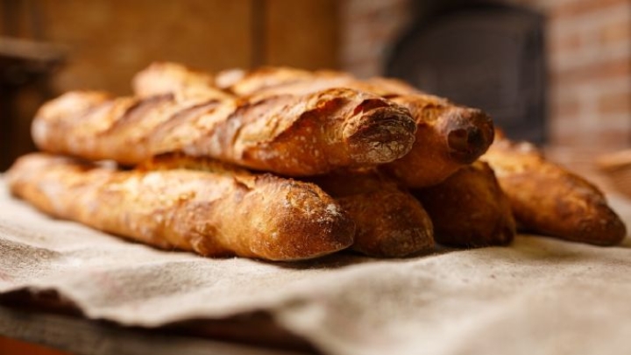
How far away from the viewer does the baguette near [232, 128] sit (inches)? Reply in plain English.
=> The baguette near [232, 128] lies at roughly 31.3in from the camera.
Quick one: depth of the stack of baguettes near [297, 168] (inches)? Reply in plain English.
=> The distance from the camera to the stack of baguettes near [297, 168] is 29.4in.
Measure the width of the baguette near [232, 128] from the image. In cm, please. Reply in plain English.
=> Edge to edge, the baguette near [232, 128] spans 5.2cm.
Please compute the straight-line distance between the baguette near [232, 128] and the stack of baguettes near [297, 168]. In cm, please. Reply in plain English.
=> As the crow flies, the baguette near [232, 128] to the stack of baguettes near [297, 168] is 8.0cm.
